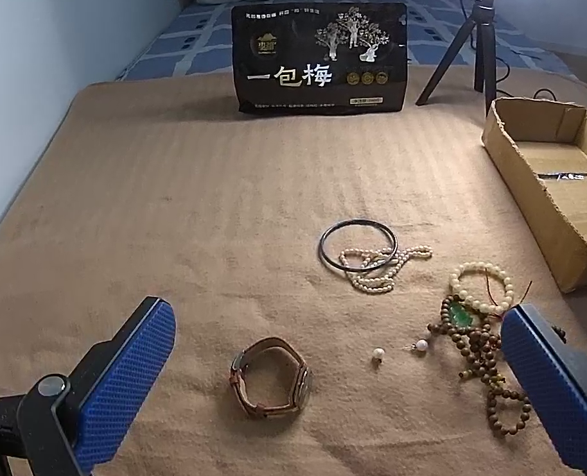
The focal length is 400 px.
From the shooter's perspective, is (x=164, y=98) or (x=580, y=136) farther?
(x=164, y=98)

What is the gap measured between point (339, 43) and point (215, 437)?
46.7 centimetres

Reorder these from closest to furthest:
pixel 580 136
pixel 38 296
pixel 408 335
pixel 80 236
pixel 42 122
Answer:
pixel 408 335 < pixel 38 296 < pixel 80 236 < pixel 580 136 < pixel 42 122

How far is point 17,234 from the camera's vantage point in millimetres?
392

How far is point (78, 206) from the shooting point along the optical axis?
16.53 inches

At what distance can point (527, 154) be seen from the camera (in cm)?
43.3

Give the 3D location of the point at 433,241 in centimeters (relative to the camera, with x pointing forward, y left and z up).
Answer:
(36.1, -13.3, -0.5)

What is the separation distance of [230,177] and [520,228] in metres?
0.321

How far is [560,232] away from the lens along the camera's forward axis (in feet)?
0.946

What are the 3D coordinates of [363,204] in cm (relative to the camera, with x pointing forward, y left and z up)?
(40.0, -7.1, 3.4)

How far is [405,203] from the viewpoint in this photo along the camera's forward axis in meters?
0.398

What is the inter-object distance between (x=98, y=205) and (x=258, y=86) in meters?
0.256

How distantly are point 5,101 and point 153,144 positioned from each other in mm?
231

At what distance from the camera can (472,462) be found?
0.222 metres

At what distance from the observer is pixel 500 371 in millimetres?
265

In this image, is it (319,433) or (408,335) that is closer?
(319,433)

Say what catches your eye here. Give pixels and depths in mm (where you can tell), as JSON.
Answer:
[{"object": "brown-strap watch", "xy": [271, 376], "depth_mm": 284}, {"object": "tan blanket", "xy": [203, 203], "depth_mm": 415}, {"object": "pearl strand", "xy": [386, 274]}, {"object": "black printed bag", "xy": [319, 59], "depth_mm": 483}, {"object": "dark bangle", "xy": [359, 242]}, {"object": "cream bead bracelet", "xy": [483, 287]}]

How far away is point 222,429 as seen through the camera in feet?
0.846
